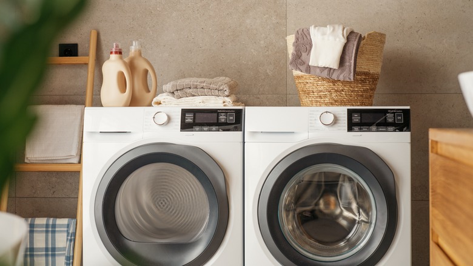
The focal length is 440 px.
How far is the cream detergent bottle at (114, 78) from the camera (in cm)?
196.0
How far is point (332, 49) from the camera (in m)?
1.821
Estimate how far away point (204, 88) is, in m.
1.982
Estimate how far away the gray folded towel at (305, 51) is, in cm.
185.3
